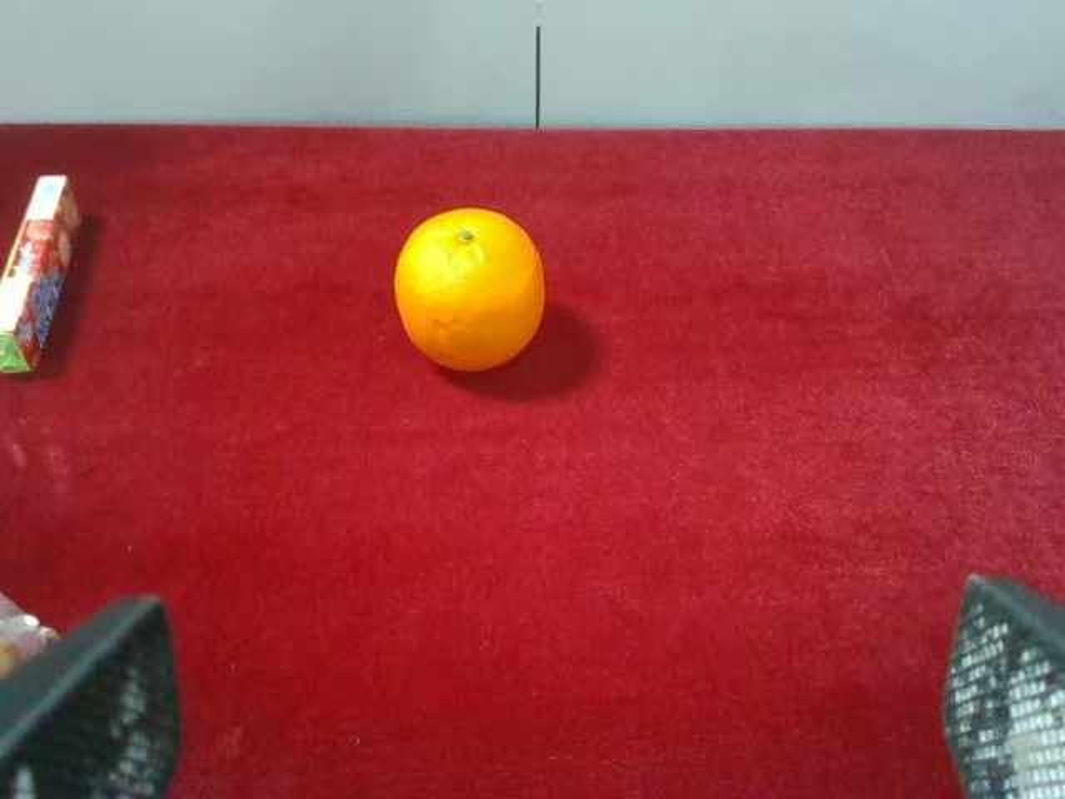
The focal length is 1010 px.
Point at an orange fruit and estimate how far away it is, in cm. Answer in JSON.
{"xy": [468, 270], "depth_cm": 46.6}
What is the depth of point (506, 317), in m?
0.47
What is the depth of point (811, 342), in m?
0.53
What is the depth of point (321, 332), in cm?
53.2
